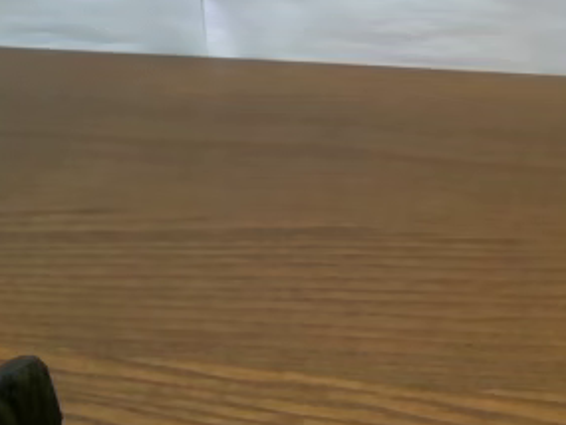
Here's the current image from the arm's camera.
<question>Compare the depth of the spot at x=290, y=98 and the spot at x=374, y=290; which is closer to the camera?</question>
<answer>The spot at x=374, y=290.</answer>
<question>Give me the depth of the spot at x=348, y=78.</question>
<answer>Around 610 mm.</answer>
<question>Estimate the distance from the camera to the spot at x=290, y=161.</question>
<answer>Around 494 mm.</answer>
<question>Would you say the spot at x=477, y=316 or the spot at x=521, y=58 is farther from the camera?</question>
<answer>The spot at x=521, y=58.</answer>
<question>How much distance lies between the spot at x=348, y=78 and the spot at x=521, y=58, point to point?</question>
<answer>Around 166 mm.</answer>
<question>I'm checking: the spot at x=38, y=394 further than 50 mm from the camera? Write 1 for yes and 0 for no.</question>
<answer>1</answer>
